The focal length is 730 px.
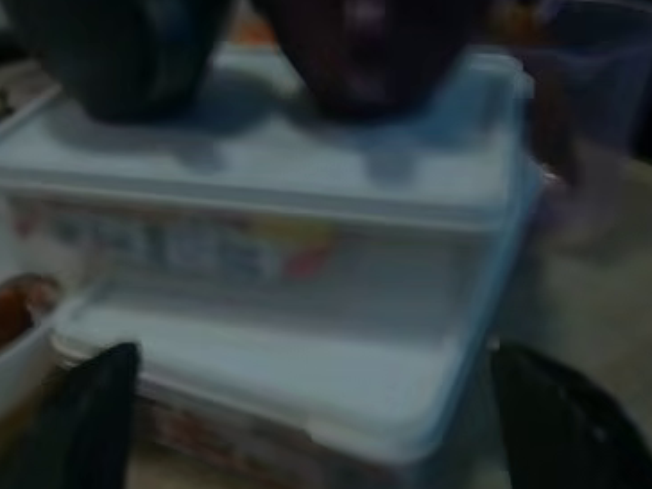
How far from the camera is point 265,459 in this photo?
0.794 ft

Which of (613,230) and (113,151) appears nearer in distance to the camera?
(113,151)

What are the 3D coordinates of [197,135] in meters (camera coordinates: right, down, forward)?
(-0.048, -0.040, 0.273)

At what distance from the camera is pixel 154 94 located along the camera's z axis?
26.5 cm

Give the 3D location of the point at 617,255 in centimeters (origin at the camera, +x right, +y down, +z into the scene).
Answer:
(14.6, 0.6, 38.1)

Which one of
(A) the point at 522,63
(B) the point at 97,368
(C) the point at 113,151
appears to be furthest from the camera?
(A) the point at 522,63

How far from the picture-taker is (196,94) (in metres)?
0.292

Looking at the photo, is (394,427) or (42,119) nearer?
(394,427)

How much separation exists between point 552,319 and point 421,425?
147mm

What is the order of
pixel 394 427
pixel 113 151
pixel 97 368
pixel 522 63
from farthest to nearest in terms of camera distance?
pixel 522 63
pixel 113 151
pixel 394 427
pixel 97 368

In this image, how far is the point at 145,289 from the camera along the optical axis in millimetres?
273

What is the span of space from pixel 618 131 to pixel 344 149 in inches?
6.86

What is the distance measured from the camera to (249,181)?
237 millimetres

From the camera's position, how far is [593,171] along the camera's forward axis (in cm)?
37.6

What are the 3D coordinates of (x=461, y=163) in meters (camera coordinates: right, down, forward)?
(0.043, -0.026, 0.245)

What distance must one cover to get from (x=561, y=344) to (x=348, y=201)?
14.5 centimetres

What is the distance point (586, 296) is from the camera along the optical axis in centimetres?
35.1

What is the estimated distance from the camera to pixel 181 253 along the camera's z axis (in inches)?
10.20

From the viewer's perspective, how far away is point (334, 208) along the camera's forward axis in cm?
22.9

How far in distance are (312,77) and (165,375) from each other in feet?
0.384

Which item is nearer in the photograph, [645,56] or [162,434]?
[162,434]

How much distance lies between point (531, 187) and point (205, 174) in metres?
0.164
